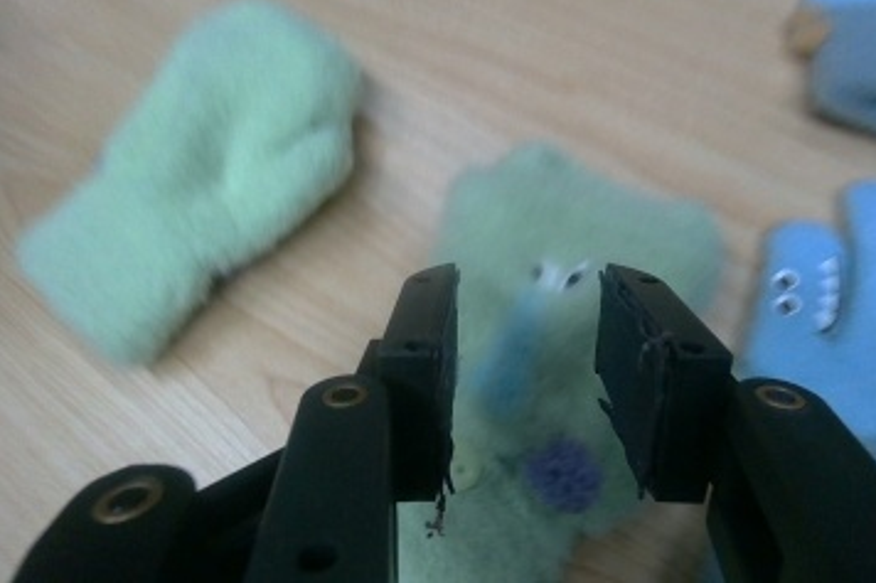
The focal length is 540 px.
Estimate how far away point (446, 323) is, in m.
0.08
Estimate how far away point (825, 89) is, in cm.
15.3
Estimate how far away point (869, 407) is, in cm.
12.2
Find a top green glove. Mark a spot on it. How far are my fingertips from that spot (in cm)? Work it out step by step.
Where the fingertips would meet: at (518, 318), depth ≈ 11.2 cm
Top green glove: at (225, 161), depth ≈ 15.4 cm
Forward = object depth − fingertip depth = 15.4 − 11.2 = 4.2 cm
Right of the fingertips ≈ -8.1 cm
Down from the fingertips ≈ -4.3 cm
Distance = √(forward² + right² + down²) = √(4.2² + (-8.1)² + (-4.3)²) = 10.1 cm
